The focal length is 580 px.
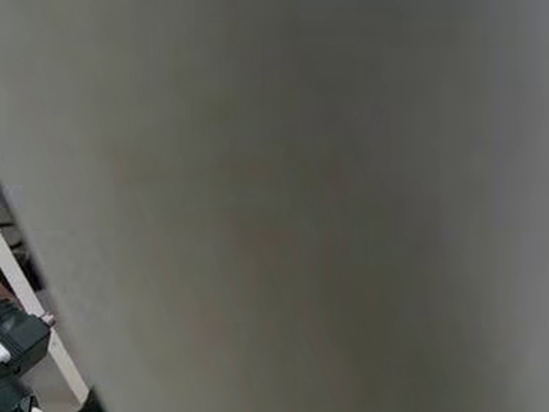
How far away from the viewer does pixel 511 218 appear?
0.163 ft

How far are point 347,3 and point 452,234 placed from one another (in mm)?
21

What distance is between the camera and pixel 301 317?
0.172ft

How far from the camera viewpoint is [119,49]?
46mm

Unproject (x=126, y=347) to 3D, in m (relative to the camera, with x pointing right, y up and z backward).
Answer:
(-0.015, -0.015, -0.059)

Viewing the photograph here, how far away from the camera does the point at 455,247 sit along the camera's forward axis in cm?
4.9

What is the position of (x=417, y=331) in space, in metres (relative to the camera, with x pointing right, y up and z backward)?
(0.013, -0.012, -0.053)

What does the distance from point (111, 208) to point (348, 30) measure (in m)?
0.026

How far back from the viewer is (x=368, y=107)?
0.045 metres

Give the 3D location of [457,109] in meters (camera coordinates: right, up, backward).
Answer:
(0.015, 0.008, -0.046)

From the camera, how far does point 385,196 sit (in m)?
0.047

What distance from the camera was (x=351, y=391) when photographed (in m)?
0.055

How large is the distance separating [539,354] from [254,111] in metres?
0.037

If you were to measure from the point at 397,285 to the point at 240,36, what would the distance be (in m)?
0.025

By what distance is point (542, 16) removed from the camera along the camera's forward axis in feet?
0.147

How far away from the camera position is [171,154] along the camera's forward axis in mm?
49
